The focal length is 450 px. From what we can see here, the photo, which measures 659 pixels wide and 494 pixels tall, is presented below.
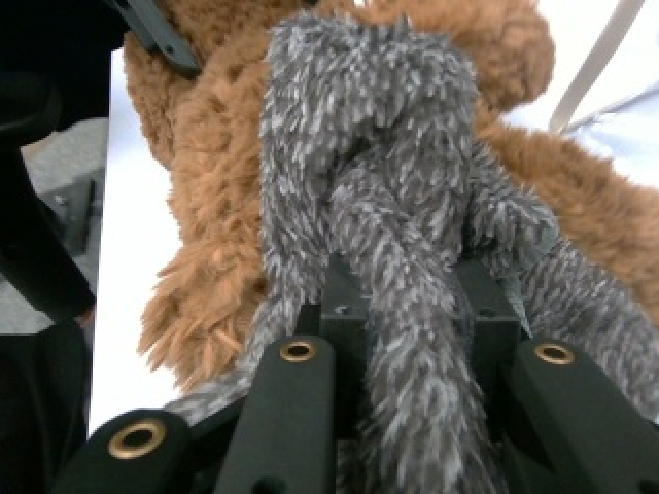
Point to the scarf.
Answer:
[363, 155]

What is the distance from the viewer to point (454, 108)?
0.089 m

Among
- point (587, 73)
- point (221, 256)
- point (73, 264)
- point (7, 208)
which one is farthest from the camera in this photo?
point (73, 264)

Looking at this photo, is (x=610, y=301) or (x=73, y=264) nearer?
(x=610, y=301)

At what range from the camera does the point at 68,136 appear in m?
1.640

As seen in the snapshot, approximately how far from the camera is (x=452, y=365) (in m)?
0.069

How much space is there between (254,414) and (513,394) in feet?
0.128

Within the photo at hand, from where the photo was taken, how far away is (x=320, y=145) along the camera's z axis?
9.2 centimetres

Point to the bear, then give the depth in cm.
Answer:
(600, 217), 14.7 cm

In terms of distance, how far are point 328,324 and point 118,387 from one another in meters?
0.205

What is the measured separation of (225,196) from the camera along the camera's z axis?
0.162 metres

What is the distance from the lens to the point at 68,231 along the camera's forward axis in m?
1.316

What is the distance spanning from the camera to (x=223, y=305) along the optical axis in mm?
137

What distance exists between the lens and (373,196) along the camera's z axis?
0.090 meters

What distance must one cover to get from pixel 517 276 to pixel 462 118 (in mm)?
38

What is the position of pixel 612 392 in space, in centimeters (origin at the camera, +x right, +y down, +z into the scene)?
(3.9, 2.0, 5.9)

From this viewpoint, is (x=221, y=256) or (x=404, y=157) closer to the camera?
(x=404, y=157)

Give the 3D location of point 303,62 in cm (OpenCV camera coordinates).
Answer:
(-0.5, -3.9, 9.6)

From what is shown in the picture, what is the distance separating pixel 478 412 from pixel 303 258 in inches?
1.80
